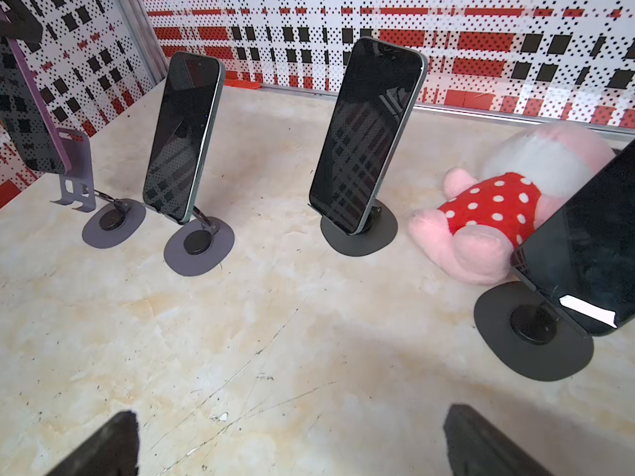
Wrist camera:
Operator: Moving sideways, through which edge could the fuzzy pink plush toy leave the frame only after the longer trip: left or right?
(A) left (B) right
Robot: (A)
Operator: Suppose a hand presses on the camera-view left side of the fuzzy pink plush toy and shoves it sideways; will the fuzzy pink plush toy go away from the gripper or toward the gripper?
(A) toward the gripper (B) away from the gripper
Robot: (B)
